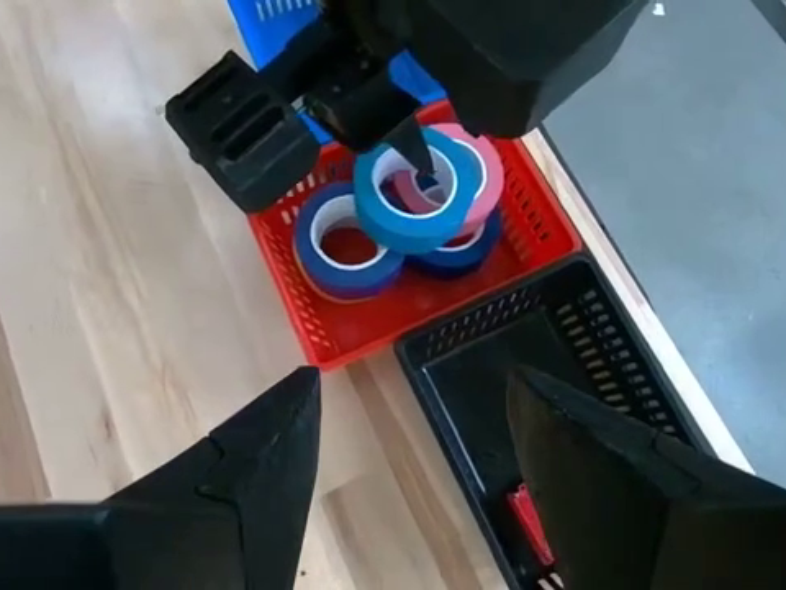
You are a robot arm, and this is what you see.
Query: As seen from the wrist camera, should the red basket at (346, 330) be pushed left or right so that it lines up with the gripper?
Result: right
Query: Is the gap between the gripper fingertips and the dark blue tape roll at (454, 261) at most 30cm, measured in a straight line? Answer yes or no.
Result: yes
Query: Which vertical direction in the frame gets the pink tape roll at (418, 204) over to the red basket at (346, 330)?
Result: down
